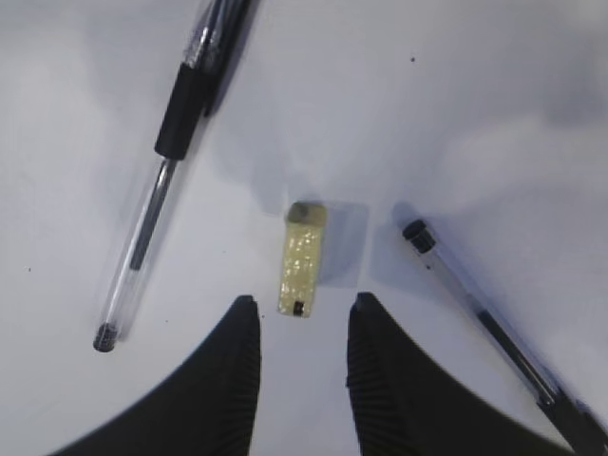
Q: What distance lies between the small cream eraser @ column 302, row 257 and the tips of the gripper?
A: 1.0 inches
